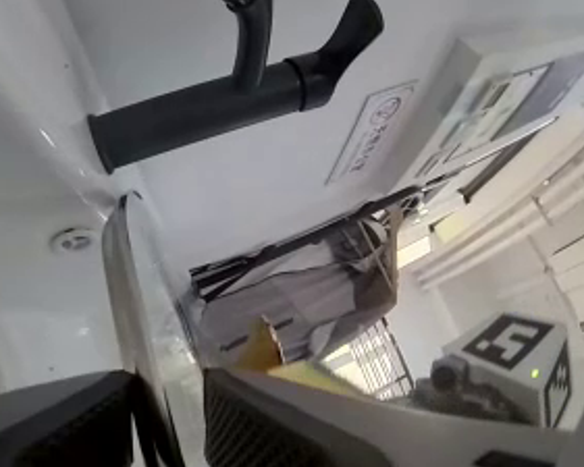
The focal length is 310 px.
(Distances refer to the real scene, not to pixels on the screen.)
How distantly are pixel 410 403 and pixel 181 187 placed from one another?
367mm

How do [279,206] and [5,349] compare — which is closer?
[5,349]

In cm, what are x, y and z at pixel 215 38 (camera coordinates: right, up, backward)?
(-5.8, 17.7, -25.0)

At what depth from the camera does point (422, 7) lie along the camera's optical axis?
37.0cm

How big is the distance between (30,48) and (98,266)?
16.2cm

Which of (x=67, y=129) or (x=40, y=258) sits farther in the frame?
(x=40, y=258)

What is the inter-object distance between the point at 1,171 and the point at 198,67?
0.741 ft

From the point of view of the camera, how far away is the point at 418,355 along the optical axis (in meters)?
5.07

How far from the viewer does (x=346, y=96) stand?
45.5 centimetres

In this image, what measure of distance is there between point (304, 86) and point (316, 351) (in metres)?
0.85

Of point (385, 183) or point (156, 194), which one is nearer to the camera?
point (156, 194)

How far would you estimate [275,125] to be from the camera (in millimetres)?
424

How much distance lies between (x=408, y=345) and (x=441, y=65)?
525.2 cm

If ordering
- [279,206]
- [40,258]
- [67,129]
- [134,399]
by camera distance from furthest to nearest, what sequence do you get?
[279,206], [40,258], [67,129], [134,399]

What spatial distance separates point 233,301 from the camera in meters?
0.90

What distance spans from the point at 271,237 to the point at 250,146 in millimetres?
383

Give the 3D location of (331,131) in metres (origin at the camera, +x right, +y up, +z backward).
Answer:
(0.069, 0.162, -0.517)

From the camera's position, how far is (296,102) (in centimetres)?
23.2

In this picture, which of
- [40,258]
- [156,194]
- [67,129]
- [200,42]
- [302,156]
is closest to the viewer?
[67,129]

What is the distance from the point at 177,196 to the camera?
0.43 metres

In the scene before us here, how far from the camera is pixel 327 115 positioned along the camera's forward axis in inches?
18.49

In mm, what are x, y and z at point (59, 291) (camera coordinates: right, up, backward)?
(-173, -49, -192)

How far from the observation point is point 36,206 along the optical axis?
0.12m
